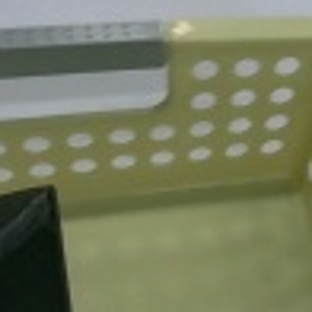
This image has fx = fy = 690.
How far away does pixel 259,310 sit from the point where this was shot? About 10.5 inches.
Quick sanity check: pixel 288,160 more than 5.5 inches out from the camera? Yep.
Where along the depth axis is pixel 176,240, counting from the camera? About 11.2 inches.
What is the depth value of pixel 230,145? About 11.1 inches.
How far away from the viewer does pixel 52,68 sit? About 9.7 inches.
Camera-to-pixel 78,128 range? About 10.7 inches.
Is pixel 173,189 more distant from the camera than 5 inches? Yep.
Let me check the distance from pixel 259,310 to pixel 288,160. About 2.6 inches.
